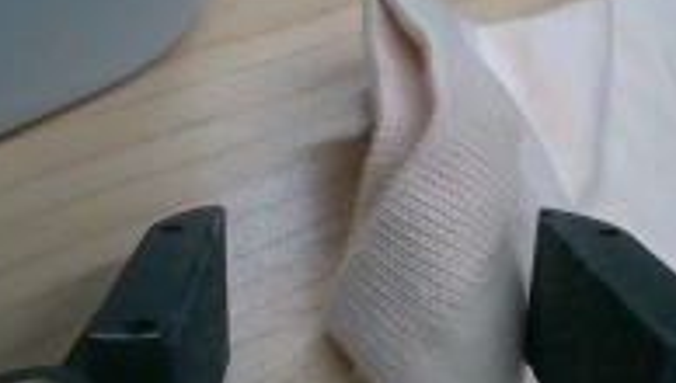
Between point (580, 294) and point (625, 217), the object deeper in the scene is point (625, 217).
Point (266, 231) lies at roughly 12.5 cm from the camera.
From where the picture was taken, point (43, 252) is about 11.3 cm away.
The camera sees point (113, 370) at a depth of 6.6 cm.
The distance separating point (266, 231) and point (113, 370) is roughly 6.0 cm.
Point (458, 123) is at a depth of 9.4 cm.
